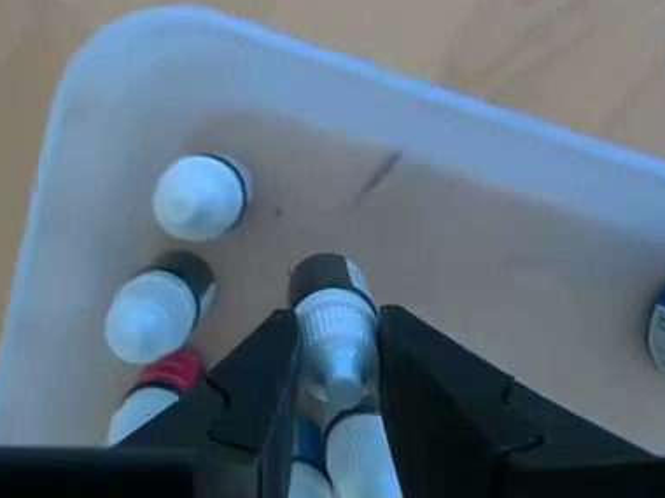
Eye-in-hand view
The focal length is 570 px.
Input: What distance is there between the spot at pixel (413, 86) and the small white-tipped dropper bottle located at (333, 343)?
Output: 8.0 cm
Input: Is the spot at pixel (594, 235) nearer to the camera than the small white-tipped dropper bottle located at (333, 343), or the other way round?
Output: the small white-tipped dropper bottle located at (333, 343)
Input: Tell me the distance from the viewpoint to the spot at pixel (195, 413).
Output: 6.4 cm
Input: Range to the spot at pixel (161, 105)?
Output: 14.3 cm
